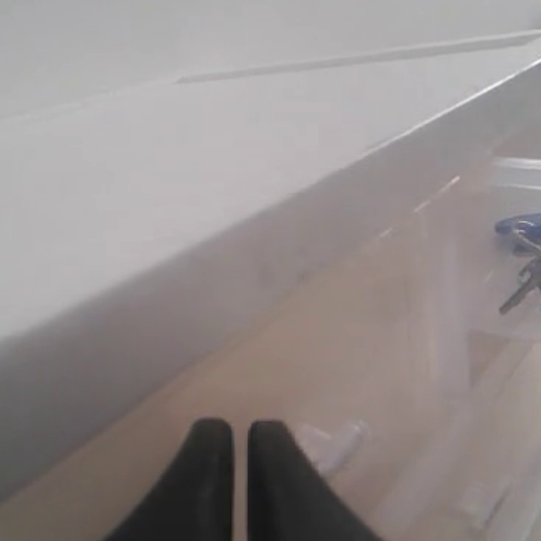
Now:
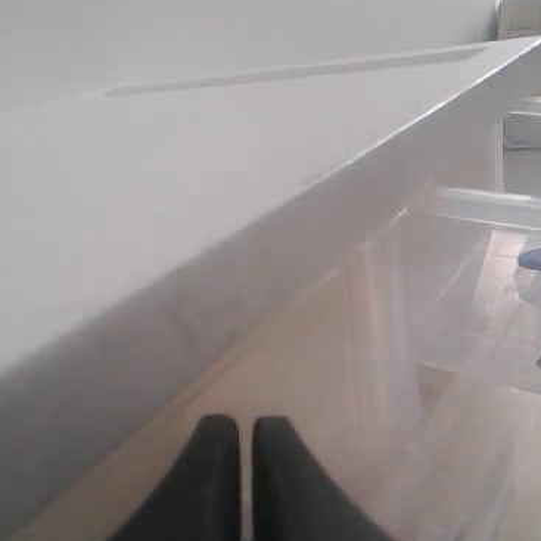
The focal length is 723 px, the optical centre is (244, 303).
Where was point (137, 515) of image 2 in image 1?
on the gripper
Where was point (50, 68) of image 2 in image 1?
[141, 63]
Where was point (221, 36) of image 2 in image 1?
[294, 30]
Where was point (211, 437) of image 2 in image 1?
on the gripper
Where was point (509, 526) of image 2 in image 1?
out of view
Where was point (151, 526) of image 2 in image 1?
on the gripper
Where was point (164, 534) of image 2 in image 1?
on the gripper
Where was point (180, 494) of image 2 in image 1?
on the gripper
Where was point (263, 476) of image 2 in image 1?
on the gripper
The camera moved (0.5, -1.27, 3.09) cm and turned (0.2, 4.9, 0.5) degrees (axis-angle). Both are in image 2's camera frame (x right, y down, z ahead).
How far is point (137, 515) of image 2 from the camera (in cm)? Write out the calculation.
Match in image 1: it moves with the camera, so can't triangulate
Depth by eye ≈ 8.4 cm
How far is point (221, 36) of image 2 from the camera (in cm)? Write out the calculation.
Match in image 1: (294, 30)
Lens distortion: small
With the camera's turn undone = (294, 30) rotated by (-0.2, -4.9, -0.5) degrees = (230, 33)
Shift in x = 230 − 221 = 9 px, too small to triangulate
Depth by eye ≈ 49.4 cm
